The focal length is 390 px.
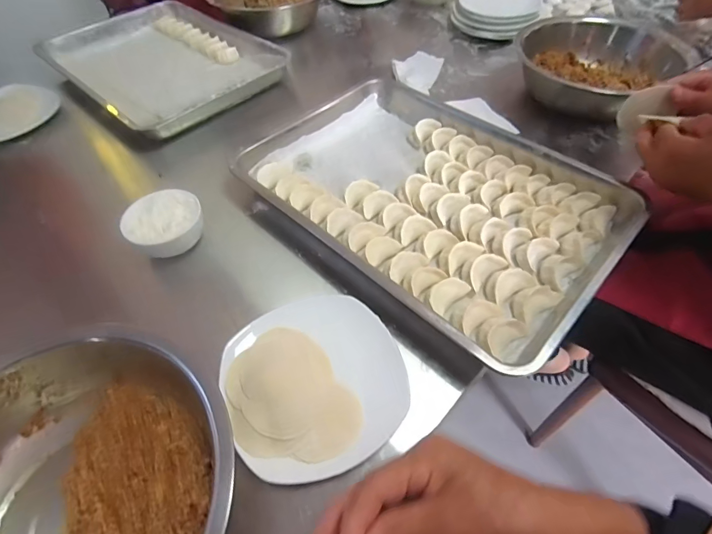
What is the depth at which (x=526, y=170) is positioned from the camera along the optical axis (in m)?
0.58

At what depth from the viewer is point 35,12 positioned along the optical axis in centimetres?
131.6

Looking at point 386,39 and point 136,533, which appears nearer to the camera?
point 136,533

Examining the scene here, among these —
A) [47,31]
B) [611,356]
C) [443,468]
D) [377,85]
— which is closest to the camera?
[443,468]

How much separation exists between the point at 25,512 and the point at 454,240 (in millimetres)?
519

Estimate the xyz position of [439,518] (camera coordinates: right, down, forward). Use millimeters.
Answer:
(48, 145, 224)

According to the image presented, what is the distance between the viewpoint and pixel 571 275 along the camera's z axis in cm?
47.7

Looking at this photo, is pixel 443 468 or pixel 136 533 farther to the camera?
pixel 136 533

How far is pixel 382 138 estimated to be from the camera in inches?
26.37

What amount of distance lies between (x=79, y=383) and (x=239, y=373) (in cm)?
15.8

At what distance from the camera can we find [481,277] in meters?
0.47

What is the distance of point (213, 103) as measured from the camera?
2.294 feet

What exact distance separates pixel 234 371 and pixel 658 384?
1.924 feet

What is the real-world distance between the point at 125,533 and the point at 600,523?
0.34m

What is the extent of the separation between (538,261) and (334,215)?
0.27 m

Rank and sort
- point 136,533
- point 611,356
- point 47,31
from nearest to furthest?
point 136,533
point 611,356
point 47,31

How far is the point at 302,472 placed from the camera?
34.3 cm

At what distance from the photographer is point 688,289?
51.0 cm

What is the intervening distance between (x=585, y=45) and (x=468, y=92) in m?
0.25

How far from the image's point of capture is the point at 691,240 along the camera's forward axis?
51.6cm

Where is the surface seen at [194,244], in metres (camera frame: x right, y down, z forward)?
(-0.218, -0.031, 0.528)

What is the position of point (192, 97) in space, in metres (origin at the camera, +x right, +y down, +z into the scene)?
(-0.325, -0.337, 0.775)

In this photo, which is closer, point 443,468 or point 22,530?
point 443,468
